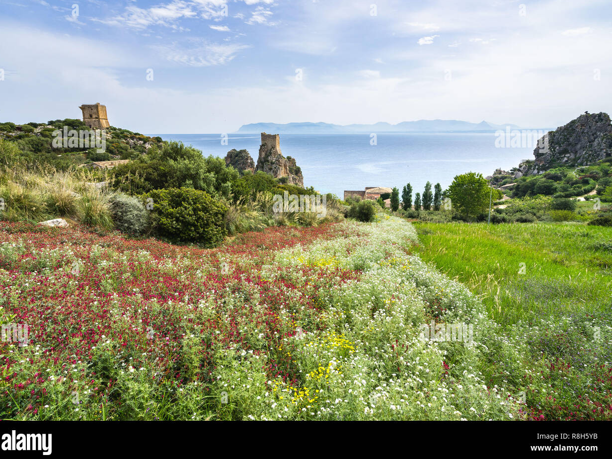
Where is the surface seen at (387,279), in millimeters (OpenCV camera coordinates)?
(1883, 1166, 6273)

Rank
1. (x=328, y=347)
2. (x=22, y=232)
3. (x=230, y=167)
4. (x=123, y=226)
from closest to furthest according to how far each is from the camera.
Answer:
(x=328, y=347) → (x=22, y=232) → (x=123, y=226) → (x=230, y=167)

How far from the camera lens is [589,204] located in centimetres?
4420

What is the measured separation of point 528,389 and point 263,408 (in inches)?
129

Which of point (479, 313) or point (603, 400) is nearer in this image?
point (603, 400)

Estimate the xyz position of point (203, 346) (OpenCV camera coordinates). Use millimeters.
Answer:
(-1291, 1480, 3364)

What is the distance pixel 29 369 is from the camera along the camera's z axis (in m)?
2.48

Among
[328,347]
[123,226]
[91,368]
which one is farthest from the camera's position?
[123,226]

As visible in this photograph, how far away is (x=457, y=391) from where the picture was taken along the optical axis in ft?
10.2

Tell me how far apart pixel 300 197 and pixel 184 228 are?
34.7 feet

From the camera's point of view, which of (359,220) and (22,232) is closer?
(22,232)

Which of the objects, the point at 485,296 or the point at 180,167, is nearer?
the point at 485,296

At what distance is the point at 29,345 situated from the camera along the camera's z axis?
2797 millimetres

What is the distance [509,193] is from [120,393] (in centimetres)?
10125

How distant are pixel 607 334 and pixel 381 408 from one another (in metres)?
4.21

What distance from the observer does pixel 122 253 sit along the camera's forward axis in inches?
244

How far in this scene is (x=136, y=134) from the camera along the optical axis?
219 feet

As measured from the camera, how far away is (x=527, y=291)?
633 centimetres

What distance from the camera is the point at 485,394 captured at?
3012 millimetres

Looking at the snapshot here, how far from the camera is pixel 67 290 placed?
3.98 m

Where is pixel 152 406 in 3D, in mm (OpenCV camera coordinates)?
(-1453, 1666, 2510)

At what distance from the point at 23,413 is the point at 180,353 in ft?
4.43
